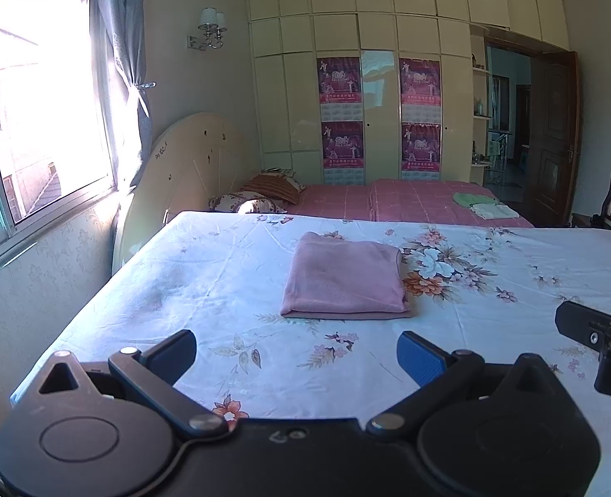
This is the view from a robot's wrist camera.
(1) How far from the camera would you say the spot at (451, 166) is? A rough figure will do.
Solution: about 280 cm
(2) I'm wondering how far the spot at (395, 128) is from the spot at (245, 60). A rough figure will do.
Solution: about 154 cm
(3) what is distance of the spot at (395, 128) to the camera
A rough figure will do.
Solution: about 272 cm
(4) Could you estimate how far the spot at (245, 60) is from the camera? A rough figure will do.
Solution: about 241 cm
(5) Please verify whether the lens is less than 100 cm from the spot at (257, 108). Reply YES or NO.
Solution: NO
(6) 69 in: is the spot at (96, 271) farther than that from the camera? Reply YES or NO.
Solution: NO
